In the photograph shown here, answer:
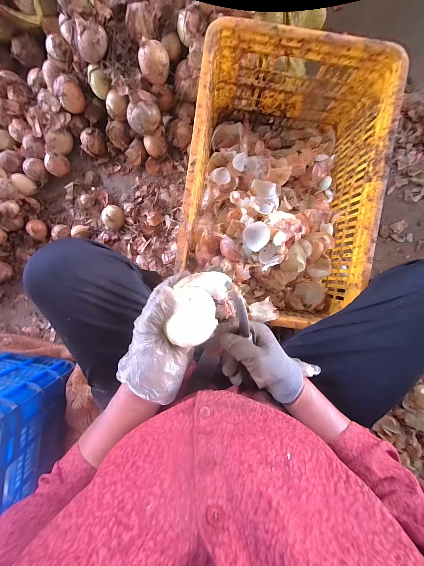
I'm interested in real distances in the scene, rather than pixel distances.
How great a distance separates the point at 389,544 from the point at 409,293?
26.2 cm

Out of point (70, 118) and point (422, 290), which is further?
point (70, 118)

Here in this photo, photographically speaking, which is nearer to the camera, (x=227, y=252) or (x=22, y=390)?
(x=227, y=252)

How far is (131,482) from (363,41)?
0.683 m

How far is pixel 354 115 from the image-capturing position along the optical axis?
1.611 feet

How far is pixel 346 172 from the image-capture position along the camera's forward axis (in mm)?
499

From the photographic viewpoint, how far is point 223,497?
0.172m

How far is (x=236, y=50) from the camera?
1.362 ft

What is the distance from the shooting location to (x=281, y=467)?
0.636 feet

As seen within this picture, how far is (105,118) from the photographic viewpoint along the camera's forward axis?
59.4 centimetres

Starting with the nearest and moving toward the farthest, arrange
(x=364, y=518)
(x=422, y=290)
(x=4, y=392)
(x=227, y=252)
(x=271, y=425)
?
(x=364, y=518)
(x=271, y=425)
(x=422, y=290)
(x=227, y=252)
(x=4, y=392)

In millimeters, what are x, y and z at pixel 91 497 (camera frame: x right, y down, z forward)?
(-96, 171, 178)

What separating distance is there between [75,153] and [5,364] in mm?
618

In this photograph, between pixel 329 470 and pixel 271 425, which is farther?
pixel 271 425

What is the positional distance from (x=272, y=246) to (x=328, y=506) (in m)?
0.370

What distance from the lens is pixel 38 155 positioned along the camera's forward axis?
2.011 ft

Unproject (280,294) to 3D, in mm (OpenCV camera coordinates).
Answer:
(153, 27, 500)

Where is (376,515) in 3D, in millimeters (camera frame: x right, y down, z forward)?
(130, 184, 177)

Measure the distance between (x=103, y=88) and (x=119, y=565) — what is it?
811 millimetres

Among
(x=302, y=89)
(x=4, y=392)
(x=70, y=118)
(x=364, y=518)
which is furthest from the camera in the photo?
(x=70, y=118)

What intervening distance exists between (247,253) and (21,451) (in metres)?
0.673

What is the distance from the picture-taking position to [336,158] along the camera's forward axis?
546 millimetres

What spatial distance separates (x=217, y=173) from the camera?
0.521 meters
